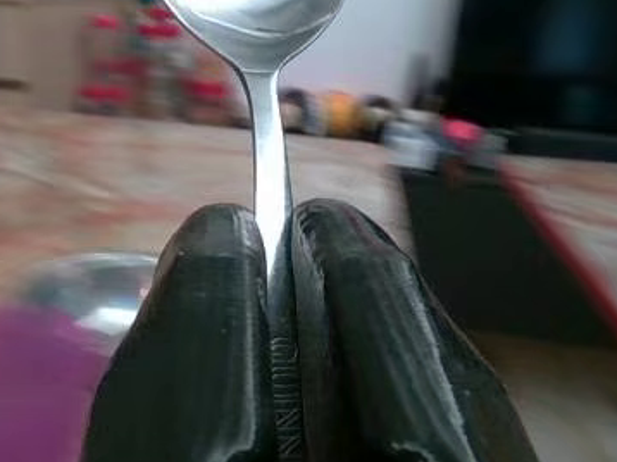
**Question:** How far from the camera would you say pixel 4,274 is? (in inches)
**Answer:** 17.8

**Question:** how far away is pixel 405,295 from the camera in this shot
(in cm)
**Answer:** 7.1

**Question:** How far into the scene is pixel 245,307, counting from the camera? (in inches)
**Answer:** 2.7

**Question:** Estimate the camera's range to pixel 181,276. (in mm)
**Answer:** 73

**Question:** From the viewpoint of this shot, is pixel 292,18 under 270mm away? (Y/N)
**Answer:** Y.

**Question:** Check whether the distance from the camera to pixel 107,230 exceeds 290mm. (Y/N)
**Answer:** Y.

